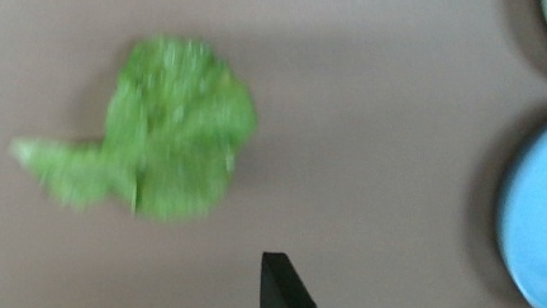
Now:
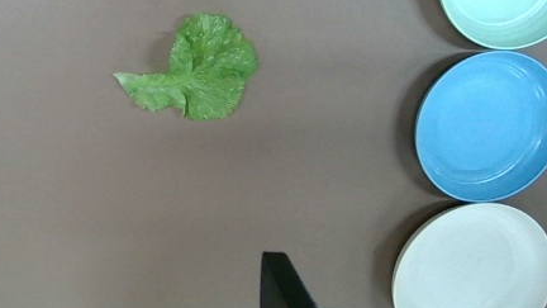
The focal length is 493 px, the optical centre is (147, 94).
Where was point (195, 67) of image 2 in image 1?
[152, 130]
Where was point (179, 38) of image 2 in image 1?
[123, 82]
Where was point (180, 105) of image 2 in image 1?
[127, 197]
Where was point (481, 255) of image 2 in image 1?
out of view
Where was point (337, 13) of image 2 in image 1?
[384, 34]
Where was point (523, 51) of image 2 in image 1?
out of view
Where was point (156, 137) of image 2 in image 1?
[87, 247]
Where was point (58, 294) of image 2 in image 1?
out of view
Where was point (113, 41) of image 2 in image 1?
[6, 87]
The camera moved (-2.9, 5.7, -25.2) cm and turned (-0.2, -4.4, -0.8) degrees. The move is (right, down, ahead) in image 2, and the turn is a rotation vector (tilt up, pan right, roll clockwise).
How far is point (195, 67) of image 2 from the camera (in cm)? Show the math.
Match in image 1: (152, 130)
Lens distortion: small
With the camera's turn undone = (152, 130) rotated by (0.2, 4.4, 0.8) degrees = (189, 129)
Shift in y = 129 - 67 = 62 px
Pixels from centre = 129 - 94 = 35 px
Depth = (focal length * move down - pixels from centre * move ahead) / shift = (493 * 5.7 - 35 * (-25.2)) / 62 = (2810.1 - (-882)) / 62 = 3692.1 / 62 = 59.5 cm
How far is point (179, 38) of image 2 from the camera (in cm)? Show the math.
Match in image 1: (123, 82)
Lens distortion: small
With the camera's turn undone = (123, 82) rotated by (0.2, 4.4, 0.8) degrees = (161, 80)
Shift in y = 80 - 38 = 42 px
Pixels from centre = 80 - 94 = -14 px
Depth = (focal length * move down - pixels from centre * move ahead) / shift = (493 * 5.7 - (-14) * (-25.2)) / 42 = (2810.1 - 352.8) / 42 = 2457.3 / 42 = 58.5 cm
